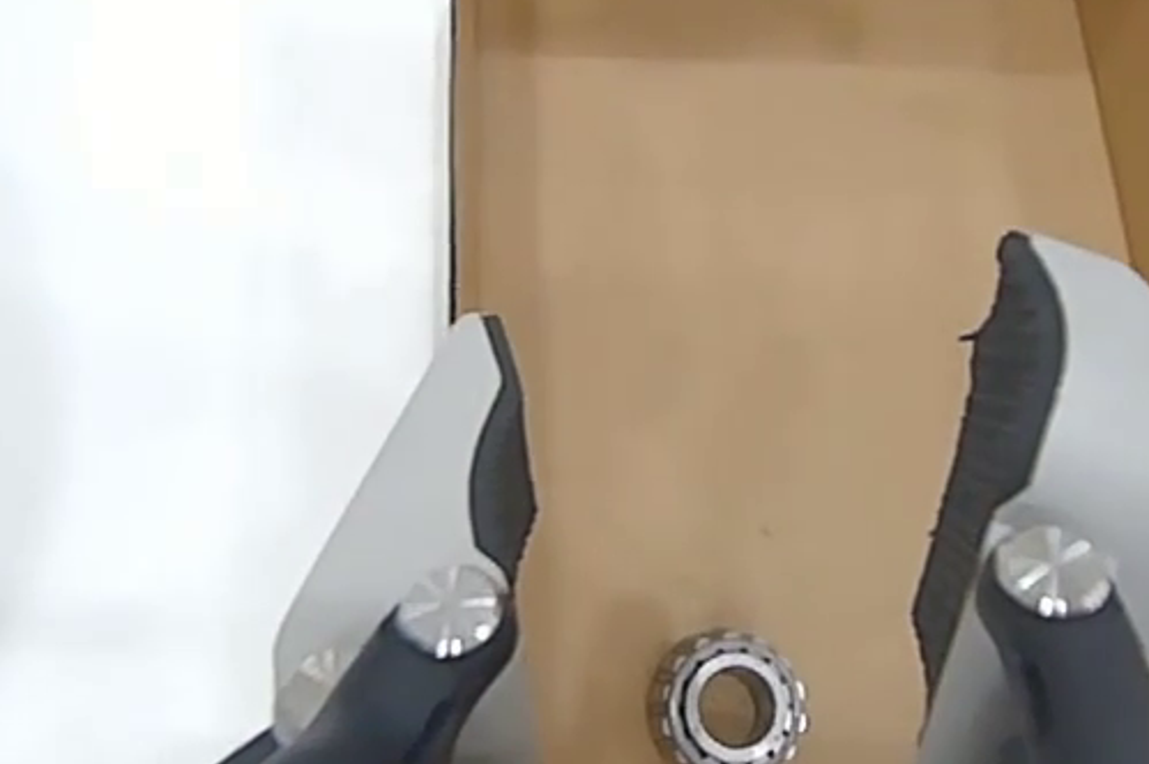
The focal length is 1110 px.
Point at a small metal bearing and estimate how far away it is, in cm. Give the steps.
Position in the image: (721, 716)
Opposite edges: (650, 711), (807, 711)
Size in pixels = 807 - 650 = 157 px
Real size: about 3.7 cm
Depth = focal length * real size / size in pixels = 1110 * 3.7 / 157 = 26.2 cm
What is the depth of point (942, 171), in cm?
33.4
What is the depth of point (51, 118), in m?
0.301
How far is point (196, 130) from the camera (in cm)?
30.6
